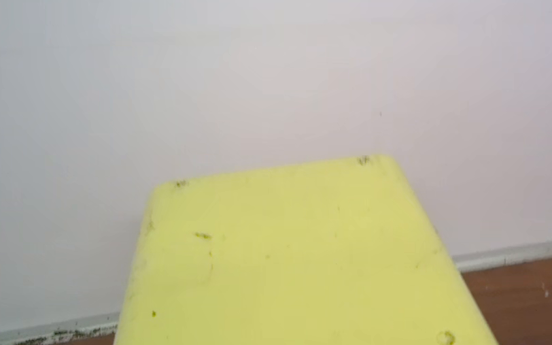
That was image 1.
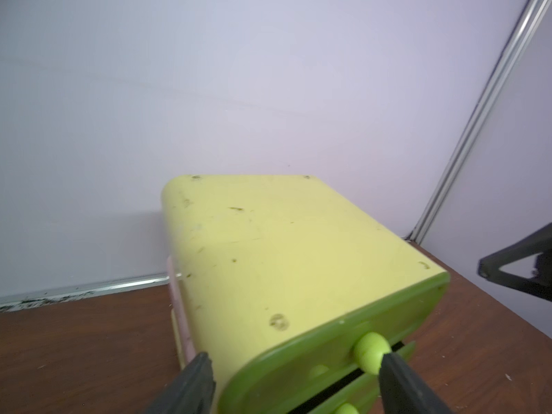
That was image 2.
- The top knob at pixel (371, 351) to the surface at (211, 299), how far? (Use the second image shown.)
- Straight line: 10.1 centimetres.
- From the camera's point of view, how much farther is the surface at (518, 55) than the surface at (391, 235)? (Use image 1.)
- It's 19.0 centimetres deeper.
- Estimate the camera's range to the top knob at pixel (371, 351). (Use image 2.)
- 13.4 centimetres.
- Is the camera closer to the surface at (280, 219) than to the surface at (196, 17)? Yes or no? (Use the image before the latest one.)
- Yes
